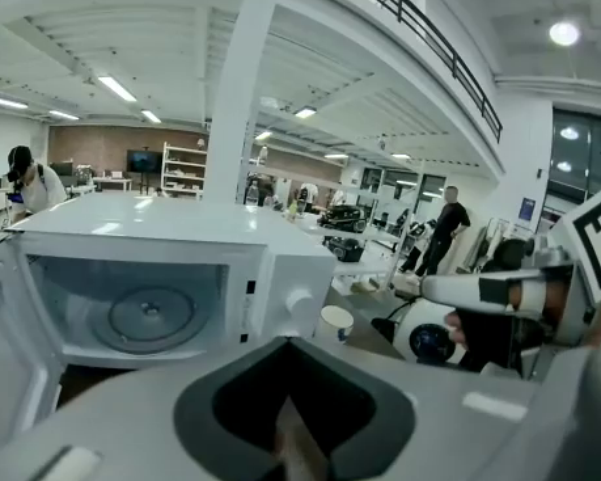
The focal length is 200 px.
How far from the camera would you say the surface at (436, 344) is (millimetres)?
Approximately 578 millimetres
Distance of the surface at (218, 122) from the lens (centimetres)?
Approximately 99.1 centimetres
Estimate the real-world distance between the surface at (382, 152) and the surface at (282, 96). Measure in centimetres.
Approximately 226.8 centimetres
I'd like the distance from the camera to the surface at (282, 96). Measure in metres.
Approximately 2.865 metres
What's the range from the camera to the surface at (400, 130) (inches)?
Approximately 127.2 inches
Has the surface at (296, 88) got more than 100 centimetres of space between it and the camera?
Yes
